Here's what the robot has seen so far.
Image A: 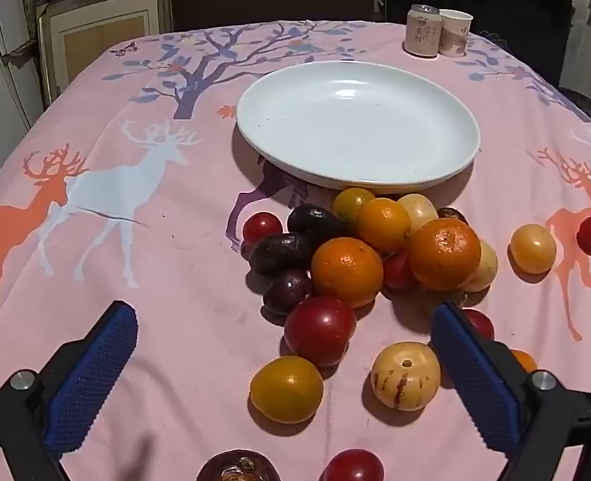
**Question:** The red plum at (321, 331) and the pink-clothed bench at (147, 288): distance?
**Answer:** 5.1 in

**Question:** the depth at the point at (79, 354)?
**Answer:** 2.9 in

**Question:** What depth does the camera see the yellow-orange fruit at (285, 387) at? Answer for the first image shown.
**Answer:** 6.6 in

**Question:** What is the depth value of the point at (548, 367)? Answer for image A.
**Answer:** 7.5 in

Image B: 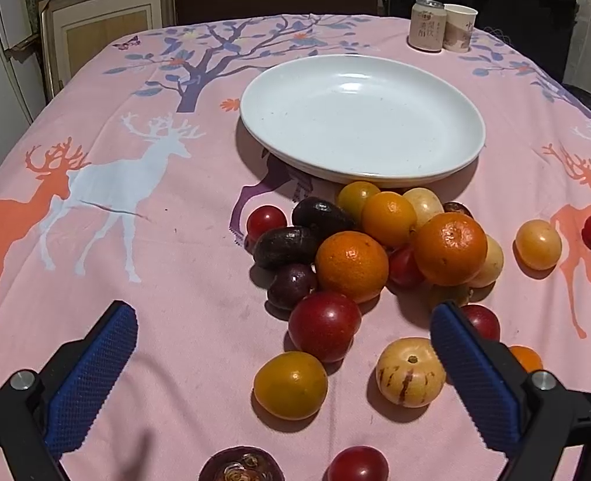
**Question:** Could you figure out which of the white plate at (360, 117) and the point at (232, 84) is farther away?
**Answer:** the point at (232, 84)

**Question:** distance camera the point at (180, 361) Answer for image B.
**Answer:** 7.9 in

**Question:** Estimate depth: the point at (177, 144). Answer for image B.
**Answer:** 13.8 in

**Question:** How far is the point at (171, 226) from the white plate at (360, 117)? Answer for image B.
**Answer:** 9.2 in

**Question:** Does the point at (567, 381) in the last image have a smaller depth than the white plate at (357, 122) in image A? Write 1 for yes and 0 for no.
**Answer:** 1

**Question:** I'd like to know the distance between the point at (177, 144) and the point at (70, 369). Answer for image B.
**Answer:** 12.4 in

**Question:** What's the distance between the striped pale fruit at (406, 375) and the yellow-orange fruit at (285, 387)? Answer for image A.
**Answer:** 2.4 in

